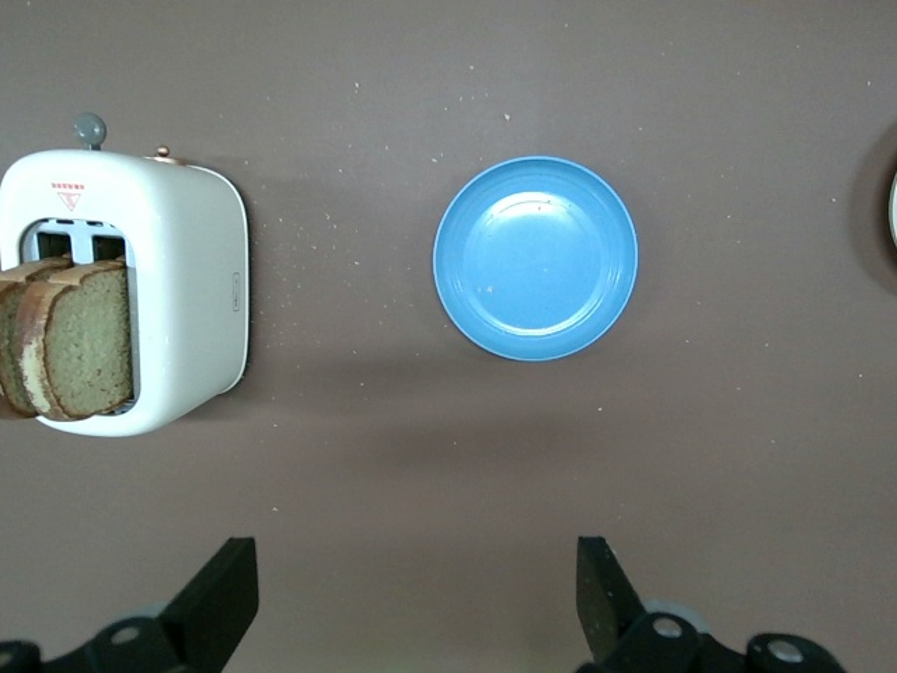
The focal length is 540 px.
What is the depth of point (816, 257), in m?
0.545
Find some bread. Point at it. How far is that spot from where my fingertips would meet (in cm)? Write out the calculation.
Where the fingertips would meet: at (419, 547), depth ~ 16.4 cm
Bread: at (73, 340), depth ~ 36.5 cm
Ahead = object depth - fingertip depth = 36.5 - 16.4 = 20.1 cm
Right of the fingertips ~ -24.8 cm
Down from the fingertips ~ -6.4 cm
Distance = sqrt(ahead**2 + right**2 + down**2) = sqrt(20.1**2 + (-24.8)**2 + (-6.4)**2) = 32.6 cm
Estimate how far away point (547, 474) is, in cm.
60.1
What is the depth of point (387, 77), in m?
0.521
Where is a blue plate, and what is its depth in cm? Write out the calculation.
Location: (537, 246)
Edge pixels: (433, 259), (637, 259)
Span in pixels = 637 - 433 = 204 px
Physical span ~ 19.8 cm
Depth = focal length * physical span / span in pixels = 540 * 19.8 / 204 = 52.4 cm
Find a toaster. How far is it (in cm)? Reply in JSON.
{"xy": [163, 213], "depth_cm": 40.6}
